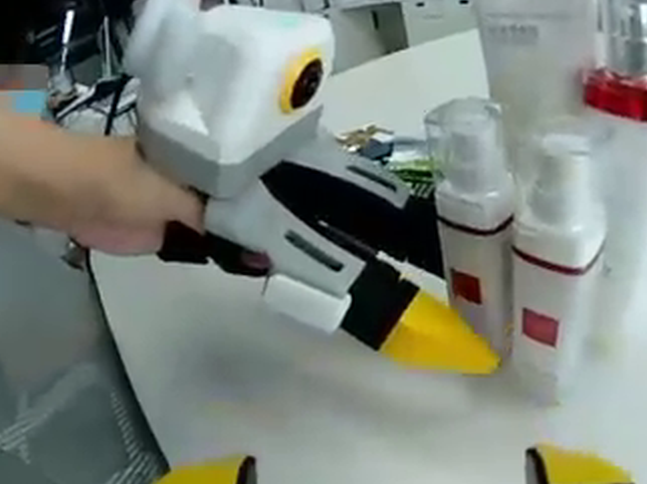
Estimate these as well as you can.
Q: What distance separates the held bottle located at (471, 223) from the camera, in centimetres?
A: 14.2 cm
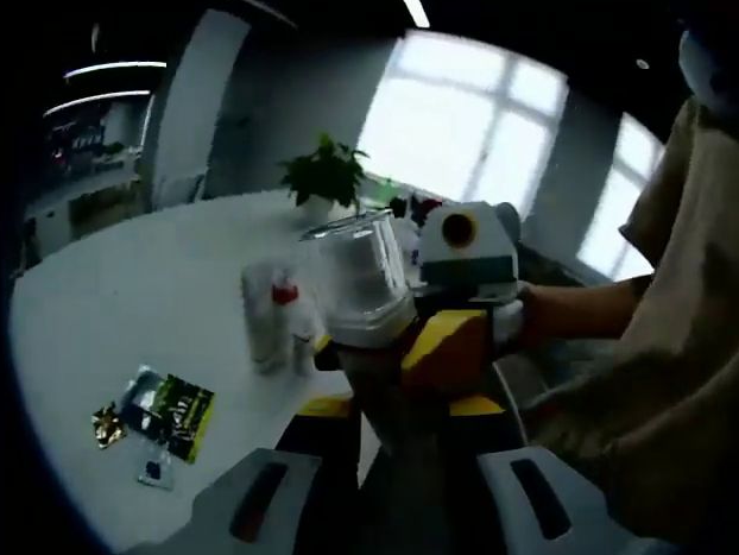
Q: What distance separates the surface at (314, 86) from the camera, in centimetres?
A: 213.4 cm
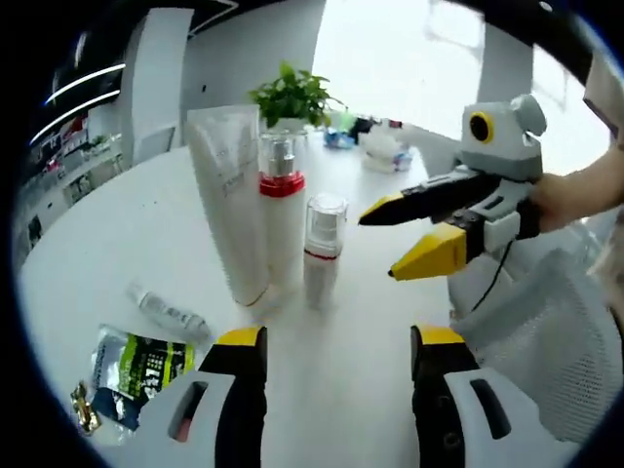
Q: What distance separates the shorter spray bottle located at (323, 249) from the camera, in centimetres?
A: 15.7 cm
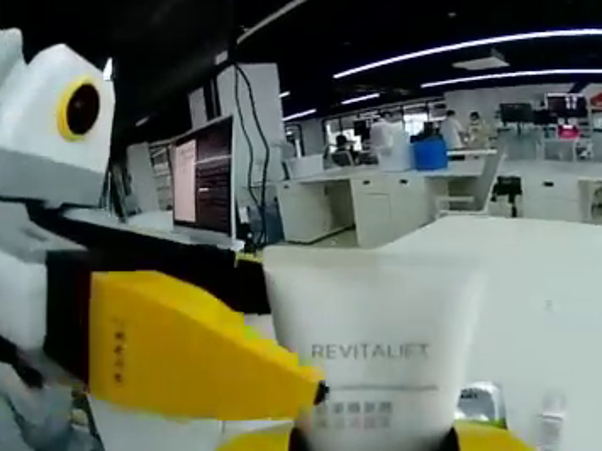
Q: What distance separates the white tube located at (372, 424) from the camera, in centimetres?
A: 8.5 cm
